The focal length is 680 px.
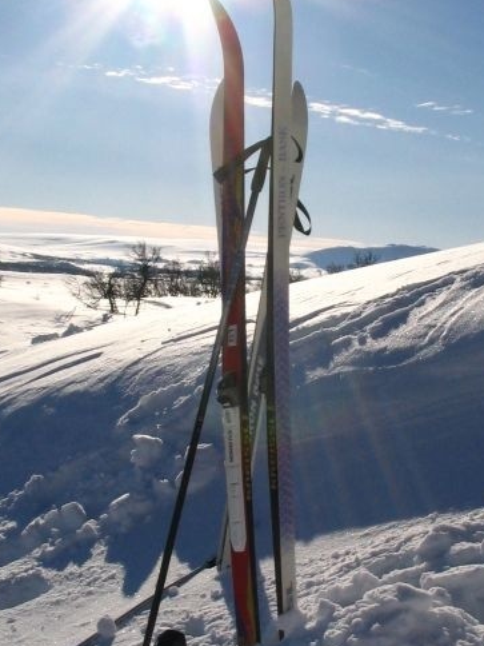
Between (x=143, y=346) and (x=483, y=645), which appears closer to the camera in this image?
(x=483, y=645)

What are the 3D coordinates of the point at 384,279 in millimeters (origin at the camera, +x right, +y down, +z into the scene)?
(1267, -387, 6093)

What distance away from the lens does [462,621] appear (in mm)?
2112

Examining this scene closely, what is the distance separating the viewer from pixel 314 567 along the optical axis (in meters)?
2.84

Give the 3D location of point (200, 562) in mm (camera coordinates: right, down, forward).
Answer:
(-198, 1139, 3254)

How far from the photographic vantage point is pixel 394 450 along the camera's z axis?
340 cm

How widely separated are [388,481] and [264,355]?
857 mm

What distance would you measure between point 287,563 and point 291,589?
0.10 meters

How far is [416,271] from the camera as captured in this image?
5.93m

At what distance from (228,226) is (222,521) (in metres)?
1.49

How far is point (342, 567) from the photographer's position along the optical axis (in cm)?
272

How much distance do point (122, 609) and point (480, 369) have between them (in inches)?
85.3

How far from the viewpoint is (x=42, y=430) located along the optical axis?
4.96 metres

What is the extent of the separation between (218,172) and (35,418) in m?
3.16

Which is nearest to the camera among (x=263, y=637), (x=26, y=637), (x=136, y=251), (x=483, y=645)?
(x=483, y=645)

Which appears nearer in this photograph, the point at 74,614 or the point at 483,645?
the point at 483,645

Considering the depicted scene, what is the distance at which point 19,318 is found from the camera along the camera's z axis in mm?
29433

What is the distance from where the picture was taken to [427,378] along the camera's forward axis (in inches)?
149

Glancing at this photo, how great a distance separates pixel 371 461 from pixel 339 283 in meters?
3.82

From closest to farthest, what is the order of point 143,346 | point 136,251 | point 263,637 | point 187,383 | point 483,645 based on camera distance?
point 483,645 < point 263,637 < point 187,383 < point 143,346 < point 136,251

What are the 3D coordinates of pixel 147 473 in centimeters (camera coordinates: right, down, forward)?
(-56, 89, 405)

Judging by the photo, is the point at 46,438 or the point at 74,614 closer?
the point at 74,614

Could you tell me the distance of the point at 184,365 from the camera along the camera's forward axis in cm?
507
